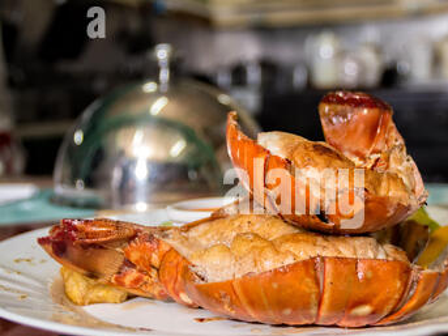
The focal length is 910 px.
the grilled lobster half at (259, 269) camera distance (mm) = 387
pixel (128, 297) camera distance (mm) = 440
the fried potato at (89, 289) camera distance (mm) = 431
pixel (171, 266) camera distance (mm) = 406
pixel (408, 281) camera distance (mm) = 385
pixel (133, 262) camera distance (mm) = 420
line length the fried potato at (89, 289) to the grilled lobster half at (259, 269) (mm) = 95
